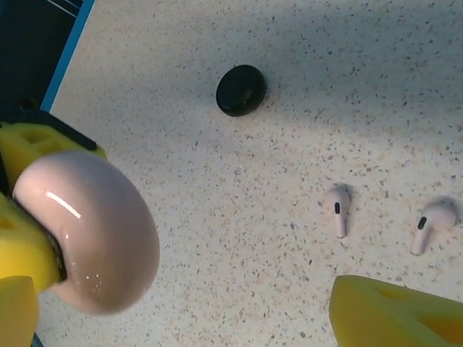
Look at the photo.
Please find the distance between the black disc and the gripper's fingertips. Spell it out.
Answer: ten inches
